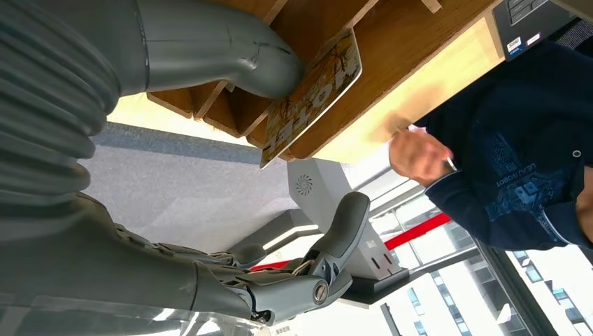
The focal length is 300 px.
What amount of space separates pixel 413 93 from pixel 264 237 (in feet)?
8.850

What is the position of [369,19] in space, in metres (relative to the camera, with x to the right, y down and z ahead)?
(0.034, -0.071, 0.140)

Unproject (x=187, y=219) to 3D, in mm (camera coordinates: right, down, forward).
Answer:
(-830, 362, 2294)

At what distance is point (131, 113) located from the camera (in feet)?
0.902

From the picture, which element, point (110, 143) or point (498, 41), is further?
point (110, 143)

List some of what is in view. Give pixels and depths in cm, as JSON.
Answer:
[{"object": "room key card", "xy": [315, 94], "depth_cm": 11.2}]

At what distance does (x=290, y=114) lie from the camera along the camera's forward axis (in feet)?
0.398

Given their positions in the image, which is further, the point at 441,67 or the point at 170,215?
the point at 170,215

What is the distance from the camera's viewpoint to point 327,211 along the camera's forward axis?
4.041 ft

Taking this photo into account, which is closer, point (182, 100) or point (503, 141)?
point (182, 100)

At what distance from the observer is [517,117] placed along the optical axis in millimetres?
543

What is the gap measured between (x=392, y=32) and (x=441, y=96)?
40.8 centimetres

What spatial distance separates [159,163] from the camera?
1.650 meters

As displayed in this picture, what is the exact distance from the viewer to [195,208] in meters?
2.217

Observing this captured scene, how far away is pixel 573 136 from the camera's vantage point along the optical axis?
19.24 inches

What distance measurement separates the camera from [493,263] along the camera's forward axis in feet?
9.087

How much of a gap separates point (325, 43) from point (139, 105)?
216 mm

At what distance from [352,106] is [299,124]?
4.3 cm
